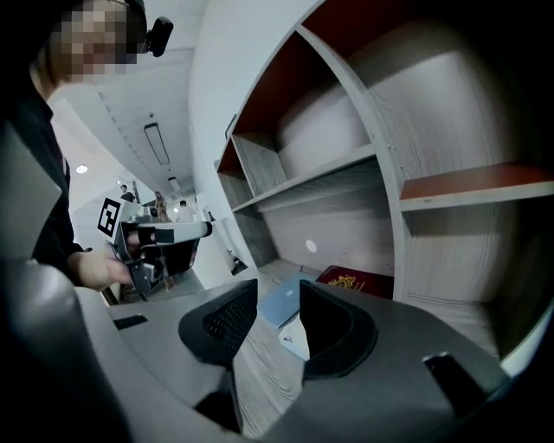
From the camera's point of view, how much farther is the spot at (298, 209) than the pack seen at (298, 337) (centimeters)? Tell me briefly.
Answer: by 23.3 cm
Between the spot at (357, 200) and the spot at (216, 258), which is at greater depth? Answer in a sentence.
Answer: The spot at (216, 258) is the more distant one.
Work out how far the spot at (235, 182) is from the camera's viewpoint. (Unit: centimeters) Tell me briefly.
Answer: Estimated at 63.9 cm.
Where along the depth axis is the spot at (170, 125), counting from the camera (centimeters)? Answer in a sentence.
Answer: The camera is 157.5 cm from the spot at (170, 125).
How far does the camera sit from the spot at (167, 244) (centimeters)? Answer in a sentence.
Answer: I'd say 14.5 cm.
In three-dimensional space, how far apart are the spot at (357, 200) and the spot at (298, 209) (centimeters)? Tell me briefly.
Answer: 20.7 cm or so.
